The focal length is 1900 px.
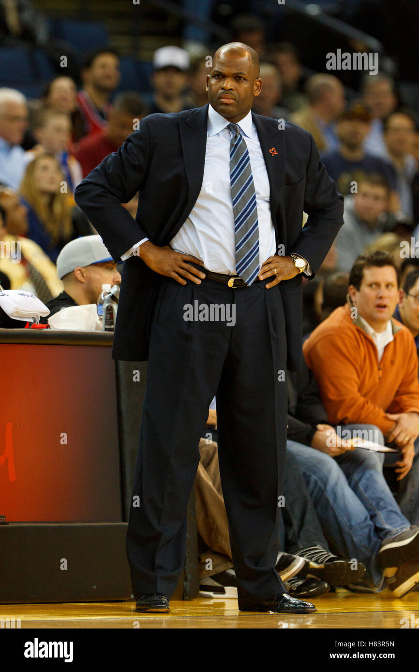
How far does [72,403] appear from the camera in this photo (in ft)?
23.0

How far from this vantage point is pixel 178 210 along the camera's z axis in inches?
233

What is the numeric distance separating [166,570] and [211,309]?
81 cm

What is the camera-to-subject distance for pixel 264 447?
5980 millimetres

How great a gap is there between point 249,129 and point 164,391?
933mm

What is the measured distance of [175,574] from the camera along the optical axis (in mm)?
5797

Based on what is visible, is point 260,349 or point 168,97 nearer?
point 260,349

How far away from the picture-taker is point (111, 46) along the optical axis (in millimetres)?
19328

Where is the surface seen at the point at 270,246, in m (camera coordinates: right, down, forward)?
(0.20, -0.29, 6.09)

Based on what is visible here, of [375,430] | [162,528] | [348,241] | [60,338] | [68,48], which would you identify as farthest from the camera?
[68,48]

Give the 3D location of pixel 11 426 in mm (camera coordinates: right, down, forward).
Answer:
(-706, 324, 6793)

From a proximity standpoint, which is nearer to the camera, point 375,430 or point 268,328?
point 268,328

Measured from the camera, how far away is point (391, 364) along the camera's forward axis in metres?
8.77

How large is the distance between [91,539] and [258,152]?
5.19 ft

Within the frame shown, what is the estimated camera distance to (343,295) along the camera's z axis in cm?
963

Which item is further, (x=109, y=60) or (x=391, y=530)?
(x=109, y=60)

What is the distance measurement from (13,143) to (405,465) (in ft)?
20.9

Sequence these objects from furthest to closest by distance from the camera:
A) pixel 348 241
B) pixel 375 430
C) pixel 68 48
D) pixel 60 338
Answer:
1. pixel 68 48
2. pixel 348 241
3. pixel 375 430
4. pixel 60 338

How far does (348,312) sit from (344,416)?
584 mm

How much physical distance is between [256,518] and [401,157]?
1112 centimetres

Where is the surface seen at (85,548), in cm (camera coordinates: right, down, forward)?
(-44, 76, 676)

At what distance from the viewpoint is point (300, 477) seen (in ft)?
26.2

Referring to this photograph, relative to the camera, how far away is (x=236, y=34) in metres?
18.1
